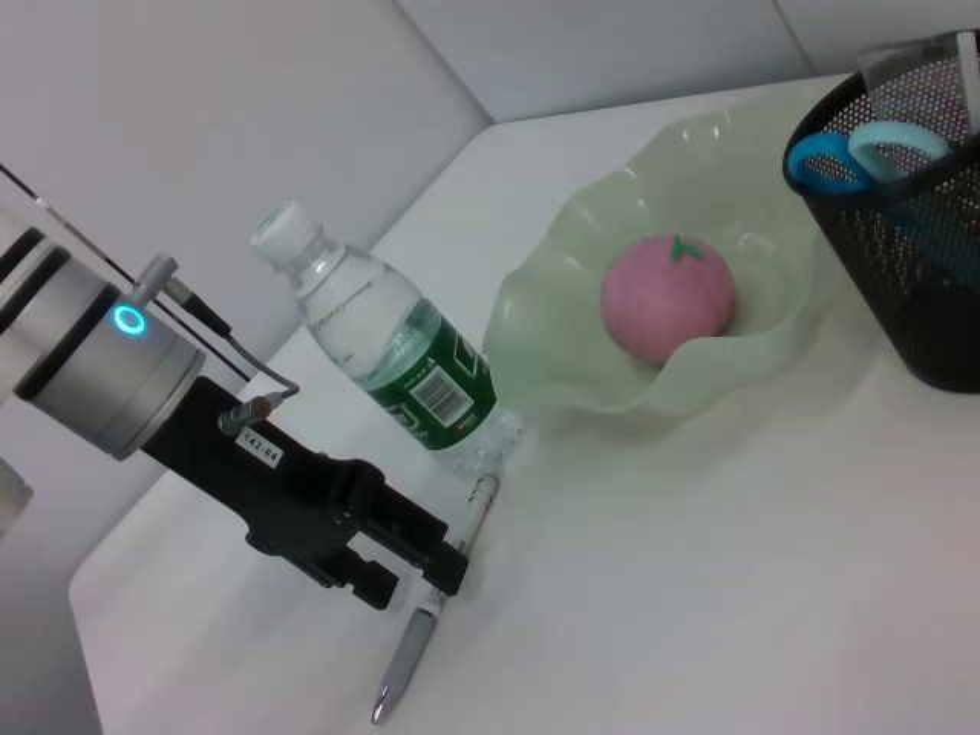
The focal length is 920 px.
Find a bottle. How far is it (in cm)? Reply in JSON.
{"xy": [369, 317], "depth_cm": 46.6}
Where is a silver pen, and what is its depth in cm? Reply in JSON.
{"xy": [423, 620], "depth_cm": 44.9}
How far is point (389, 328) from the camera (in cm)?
47.0
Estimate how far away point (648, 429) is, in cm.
45.2
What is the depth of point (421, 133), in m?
0.934
